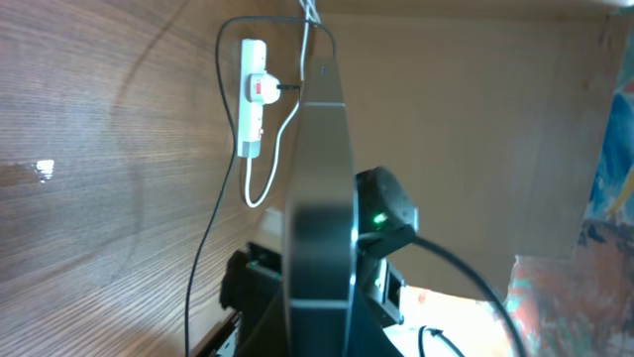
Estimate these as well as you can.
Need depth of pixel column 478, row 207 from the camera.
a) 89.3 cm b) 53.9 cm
a
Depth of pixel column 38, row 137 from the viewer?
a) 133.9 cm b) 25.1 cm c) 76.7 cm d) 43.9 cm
b
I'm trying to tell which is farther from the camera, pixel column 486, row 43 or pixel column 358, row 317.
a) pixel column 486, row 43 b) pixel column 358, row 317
a
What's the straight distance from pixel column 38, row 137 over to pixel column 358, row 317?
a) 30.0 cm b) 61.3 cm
a
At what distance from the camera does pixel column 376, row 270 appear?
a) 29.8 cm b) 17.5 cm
a
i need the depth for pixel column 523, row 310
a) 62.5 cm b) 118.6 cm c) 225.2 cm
c
